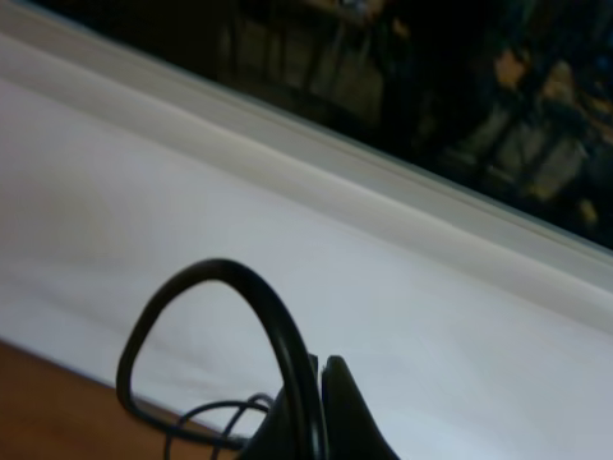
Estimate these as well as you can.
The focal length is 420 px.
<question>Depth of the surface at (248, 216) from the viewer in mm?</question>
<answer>297 mm</answer>
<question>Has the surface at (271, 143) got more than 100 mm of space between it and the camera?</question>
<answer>Yep</answer>
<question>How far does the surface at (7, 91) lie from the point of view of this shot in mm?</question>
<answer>291 mm</answer>
